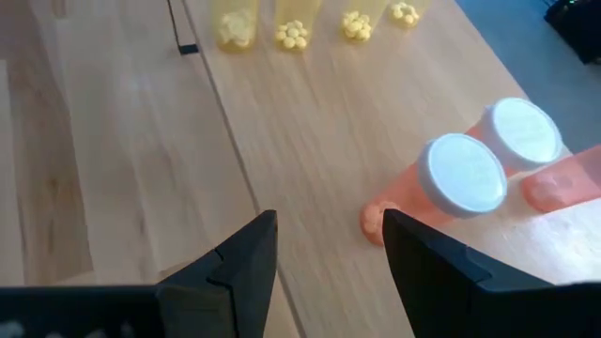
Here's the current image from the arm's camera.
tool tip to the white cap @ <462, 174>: 4.4 centimetres.
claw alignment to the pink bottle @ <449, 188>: Right: 3.2 centimetres and up: 1.9 centimetres.
